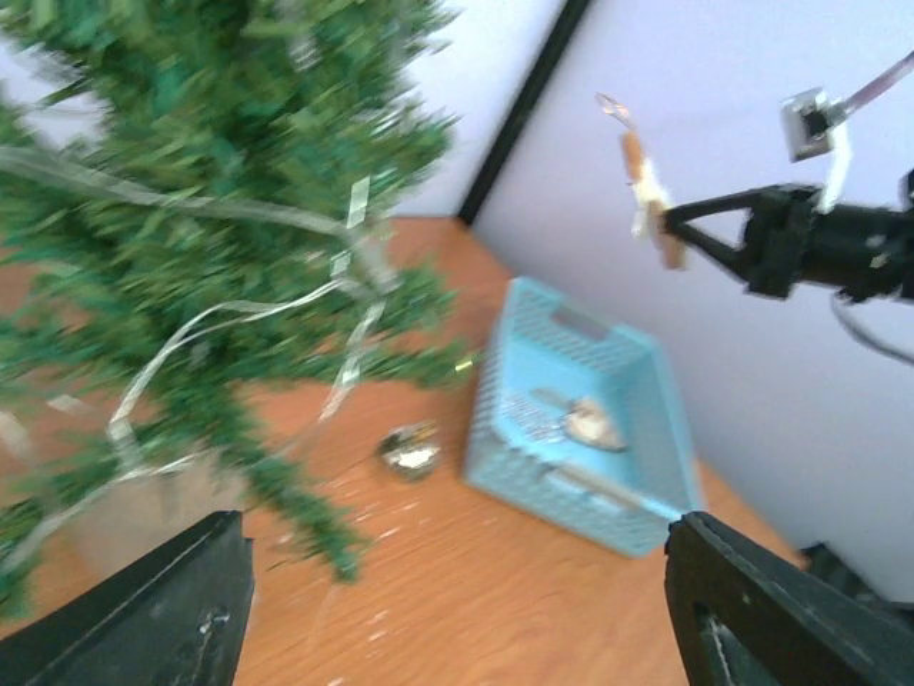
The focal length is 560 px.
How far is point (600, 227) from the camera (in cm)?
85.0
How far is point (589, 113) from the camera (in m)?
0.84
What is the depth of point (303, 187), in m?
0.18
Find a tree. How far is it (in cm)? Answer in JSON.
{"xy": [262, 100], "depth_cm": 18.2}
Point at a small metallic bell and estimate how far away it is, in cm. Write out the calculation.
Pixel: (410, 449)
Edges: (404, 426), (415, 479)
Apparent size = √((415 - 404)² + (479 - 426)²) = 54 px
Actual size ≈ 3.1 cm
Distance from the camera = focal length · actual size / apparent size = 560 · 3.1 / 54 = 32.1 cm
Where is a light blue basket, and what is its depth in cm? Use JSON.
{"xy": [547, 343], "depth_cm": 72.9}
